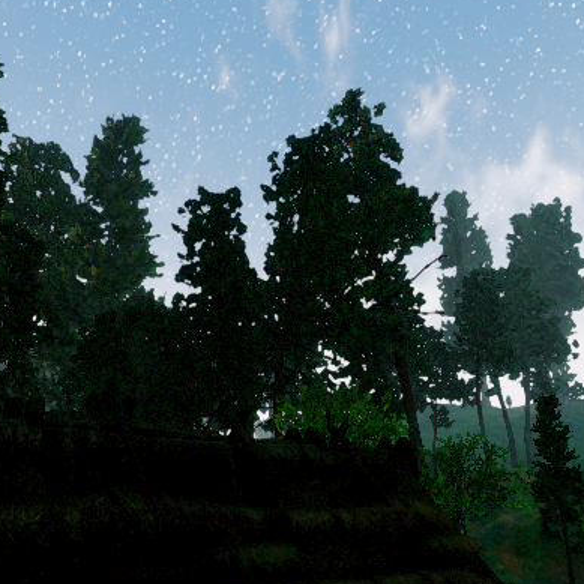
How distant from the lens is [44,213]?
239ft

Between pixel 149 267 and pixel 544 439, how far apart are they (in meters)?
59.7

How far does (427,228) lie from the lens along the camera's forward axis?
59451 mm

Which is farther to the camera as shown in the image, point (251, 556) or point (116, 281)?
point (116, 281)

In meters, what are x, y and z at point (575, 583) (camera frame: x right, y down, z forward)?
(24.99, 25.69, 39.73)

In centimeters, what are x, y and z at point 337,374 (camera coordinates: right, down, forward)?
(547, 1043, 5867)

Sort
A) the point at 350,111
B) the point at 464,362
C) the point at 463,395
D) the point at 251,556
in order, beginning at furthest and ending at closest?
the point at 464,362
the point at 463,395
the point at 350,111
the point at 251,556

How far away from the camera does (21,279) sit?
43.0 metres

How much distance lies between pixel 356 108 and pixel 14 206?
50302 millimetres

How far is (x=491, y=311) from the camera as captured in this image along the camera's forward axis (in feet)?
244

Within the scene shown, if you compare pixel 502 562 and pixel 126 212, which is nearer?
pixel 502 562

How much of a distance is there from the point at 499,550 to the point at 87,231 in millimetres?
66993

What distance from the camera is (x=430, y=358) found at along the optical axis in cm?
7208

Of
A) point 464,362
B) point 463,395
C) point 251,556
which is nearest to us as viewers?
point 251,556

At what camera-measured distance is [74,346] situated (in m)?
65.8

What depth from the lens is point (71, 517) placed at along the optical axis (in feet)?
14.1

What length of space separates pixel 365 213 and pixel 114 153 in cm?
4907

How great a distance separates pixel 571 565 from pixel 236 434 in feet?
147

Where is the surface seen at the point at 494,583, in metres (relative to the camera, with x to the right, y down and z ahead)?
(2.78, 3.99, 6.15)

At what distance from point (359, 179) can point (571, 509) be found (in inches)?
1600

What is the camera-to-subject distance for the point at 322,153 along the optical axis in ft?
168

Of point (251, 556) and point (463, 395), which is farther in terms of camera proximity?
point (463, 395)

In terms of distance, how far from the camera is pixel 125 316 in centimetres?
4239
